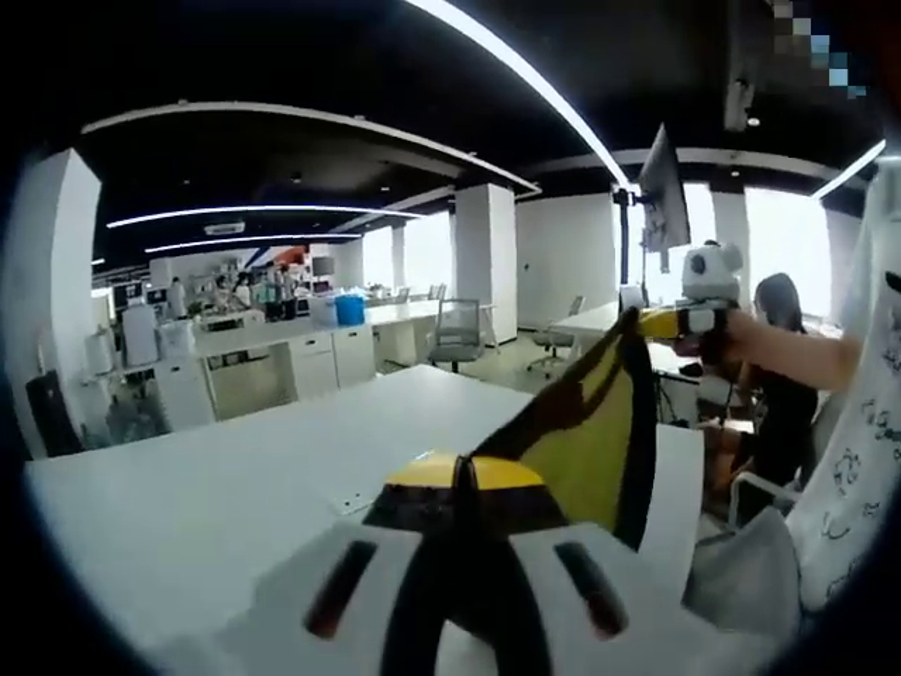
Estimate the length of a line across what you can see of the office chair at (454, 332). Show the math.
Real span ≈ 51.1 cm
Edges: (435, 329), (481, 338)
Span in pixels = √((481 - 435)² + (338 - 329)²) = 47 px
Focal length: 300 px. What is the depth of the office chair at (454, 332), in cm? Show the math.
Depth = focal length × real span / span in pixels = 300 × 51.1 / 47 = 326.2 cm
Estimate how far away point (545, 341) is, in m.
3.505
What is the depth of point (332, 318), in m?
2.755
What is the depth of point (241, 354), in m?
3.862
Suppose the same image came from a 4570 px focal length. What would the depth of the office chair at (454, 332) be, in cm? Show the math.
Depth = focal length × real span / span in pixels = 4570 × 51.1 / 47 = 4968.7 cm
